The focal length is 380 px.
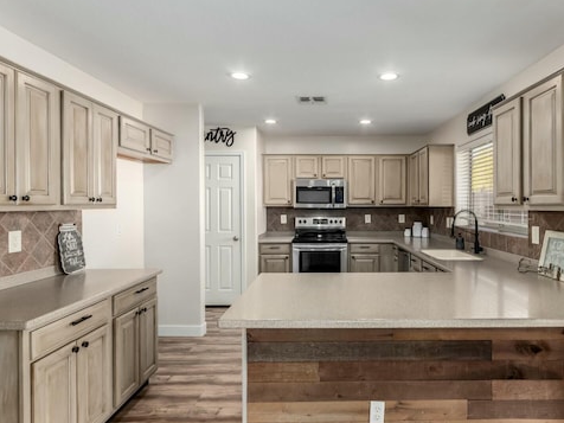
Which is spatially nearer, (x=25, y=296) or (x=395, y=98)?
(x=25, y=296)

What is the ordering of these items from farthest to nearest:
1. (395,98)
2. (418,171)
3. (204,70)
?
1. (418,171)
2. (395,98)
3. (204,70)

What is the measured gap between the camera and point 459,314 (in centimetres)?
156

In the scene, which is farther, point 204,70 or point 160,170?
point 160,170

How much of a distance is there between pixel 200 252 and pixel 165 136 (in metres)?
1.22

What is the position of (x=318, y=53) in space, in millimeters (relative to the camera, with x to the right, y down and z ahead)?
(249, -1062, 2548)

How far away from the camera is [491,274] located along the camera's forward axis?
247 cm

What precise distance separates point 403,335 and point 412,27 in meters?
1.68

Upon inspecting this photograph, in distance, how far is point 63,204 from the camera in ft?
8.14

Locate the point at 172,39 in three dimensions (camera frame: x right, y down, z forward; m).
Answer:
(-0.66, -1.06, 2.41)

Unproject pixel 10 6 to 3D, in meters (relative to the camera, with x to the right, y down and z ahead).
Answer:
(-1.40, -1.07, 2.12)

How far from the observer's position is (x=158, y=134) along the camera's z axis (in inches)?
147

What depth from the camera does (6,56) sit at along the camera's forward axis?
241 centimetres

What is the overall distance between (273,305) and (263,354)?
0.25 meters

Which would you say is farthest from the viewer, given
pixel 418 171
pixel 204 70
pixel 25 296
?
pixel 418 171

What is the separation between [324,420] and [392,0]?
6.72 feet

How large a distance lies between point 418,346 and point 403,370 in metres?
0.13

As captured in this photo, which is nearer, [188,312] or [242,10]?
[242,10]

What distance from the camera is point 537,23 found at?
1981 mm

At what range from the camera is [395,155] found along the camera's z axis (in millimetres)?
5401

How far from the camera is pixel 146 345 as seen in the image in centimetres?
297

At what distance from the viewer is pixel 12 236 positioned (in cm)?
249

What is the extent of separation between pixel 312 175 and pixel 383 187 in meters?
1.04
